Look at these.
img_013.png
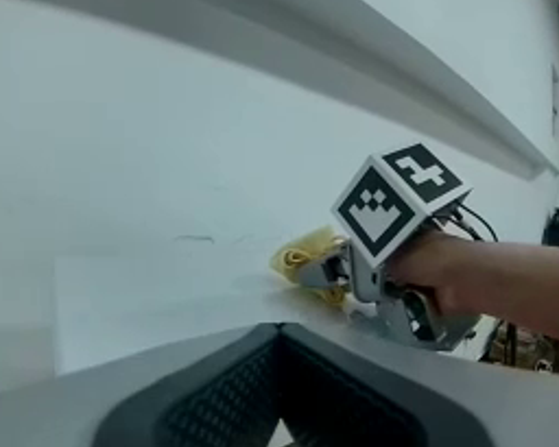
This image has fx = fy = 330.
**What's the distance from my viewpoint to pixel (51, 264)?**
~0.458 m

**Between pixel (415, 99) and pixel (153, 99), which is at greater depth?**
pixel (415, 99)

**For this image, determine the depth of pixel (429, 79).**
~0.908 m

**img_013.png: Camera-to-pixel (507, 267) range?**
~0.221 m

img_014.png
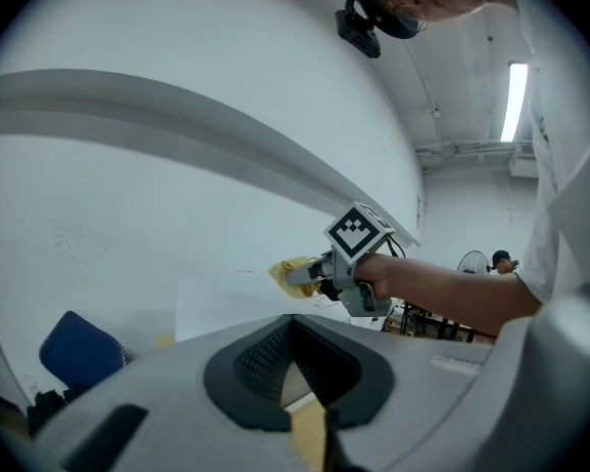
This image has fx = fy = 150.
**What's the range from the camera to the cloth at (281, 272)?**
~0.292 m

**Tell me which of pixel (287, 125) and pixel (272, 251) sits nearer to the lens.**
pixel (287, 125)

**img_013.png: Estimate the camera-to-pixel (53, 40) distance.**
~0.389 m

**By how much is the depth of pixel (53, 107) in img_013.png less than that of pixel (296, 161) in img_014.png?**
0.241 m

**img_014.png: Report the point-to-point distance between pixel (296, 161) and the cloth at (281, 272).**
~0.544 m

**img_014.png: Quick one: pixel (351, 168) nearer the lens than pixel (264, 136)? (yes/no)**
no

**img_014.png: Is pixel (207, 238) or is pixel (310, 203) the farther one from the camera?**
pixel (310, 203)

